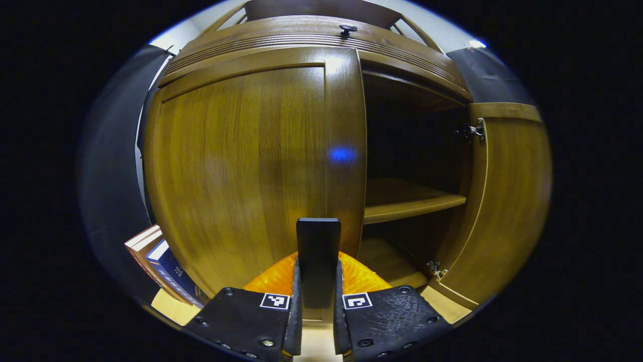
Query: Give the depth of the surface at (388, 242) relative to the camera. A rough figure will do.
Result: 52cm
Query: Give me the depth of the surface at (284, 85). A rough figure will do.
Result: 12cm
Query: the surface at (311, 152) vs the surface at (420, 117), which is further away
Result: the surface at (420, 117)
